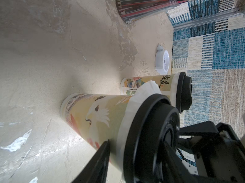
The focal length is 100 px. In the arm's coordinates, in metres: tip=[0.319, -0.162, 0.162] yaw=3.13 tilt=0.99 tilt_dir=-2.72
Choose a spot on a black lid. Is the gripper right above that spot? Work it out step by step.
Black lid: pixel (152, 134)
Spot straight below the gripper: (63, 112)
Gap right in the image ≈ -0.004 m
Gap up in the image ≈ 0.020 m (measured in the arm's xy plane; from this camera angle, the point appears below the landing spot)
Image right, in the arm's axes = (cos(yaw), sin(yaw)) = (cos(3.13), sin(3.13)) = (-1.000, 0.012)
Image up, in the arm's axes = (-sin(yaw), cos(yaw)) = (-0.012, -1.000)
Move = gap right * image right + gap up * image up = -0.004 * (-1.000, 0.012) + 0.020 * (-0.012, -1.000) = (0.004, -0.020) m
Goal = tip + move = (0.319, -0.162) + (0.004, -0.020) = (0.323, -0.182) m
Distance to move = sqrt(0.004^2 + (-0.020)^2) = 0.02040 m
Lined up (within 0.02 m)? 0.02040 >= 0.02, so no
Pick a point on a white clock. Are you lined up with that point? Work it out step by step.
White clock: pixel (162, 60)
Spot straight below the gripper: (63, 112)
Gap right in the image ≈ 0.396 m
Gap up in the image ≈ 0.131 m
Image right, in the arm's axes = (cos(yaw), sin(yaw)) = (cos(3.13), sin(3.13)) = (-1.000, 0.012)
Image up, in the arm's axes = (-sin(yaw), cos(yaw)) = (-0.012, -1.000)
Move = gap right * image right + gap up * image up = 0.396 * (-1.000, 0.012) + 0.131 * (-0.012, -1.000) = (-0.398, -0.126) m
Goal = tip + move = (0.319, -0.162) + (-0.398, -0.126) = (-0.079, -0.288) m
Distance to move = sqrt((-0.398)^2 + (-0.126)^2) = 0.417 m
Lined up (within 0.02 m)? 0.417 >= 0.02, so no
